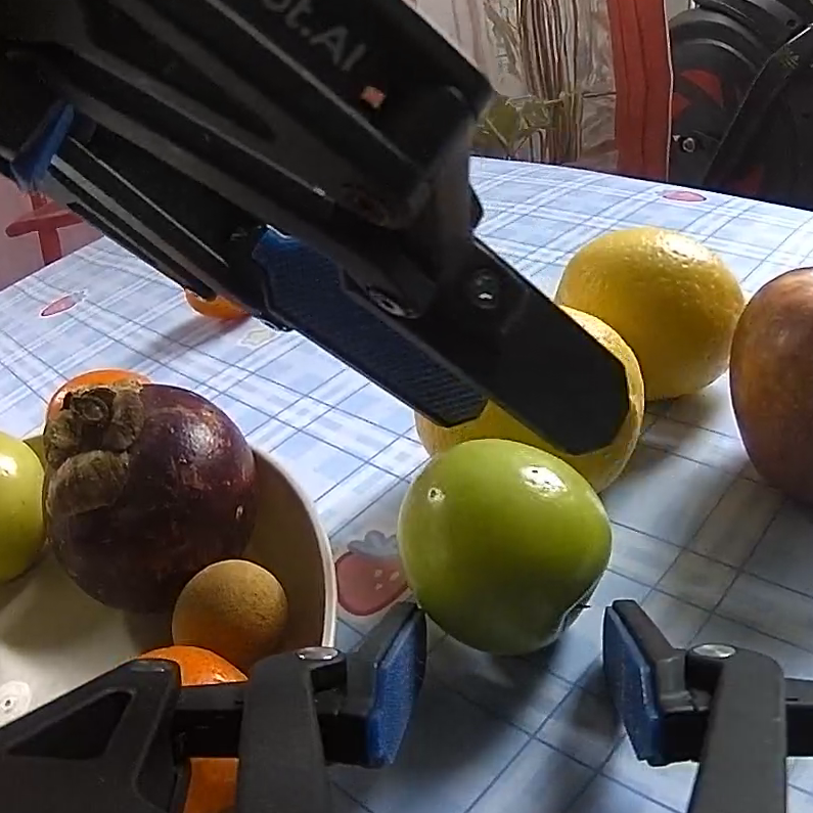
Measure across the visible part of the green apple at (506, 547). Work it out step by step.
Real size ≈ 3.9 cm
Edges: (410, 486), (586, 598)
Apparent size = √((586 − 410)² + (598 − 486)²) = 209 px
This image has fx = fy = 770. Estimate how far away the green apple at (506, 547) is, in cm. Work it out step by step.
Distance = focal length × real size ÷ apparent size = 770 × 3.9 ÷ 209 = 14.4 cm
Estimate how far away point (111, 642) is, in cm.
18.0
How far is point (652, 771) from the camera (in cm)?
14.2
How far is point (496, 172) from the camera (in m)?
0.492
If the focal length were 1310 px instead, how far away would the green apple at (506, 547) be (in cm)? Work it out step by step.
Distance = focal length × real size ÷ apparent size = 1310 × 3.9 ÷ 209 = 24.4 cm
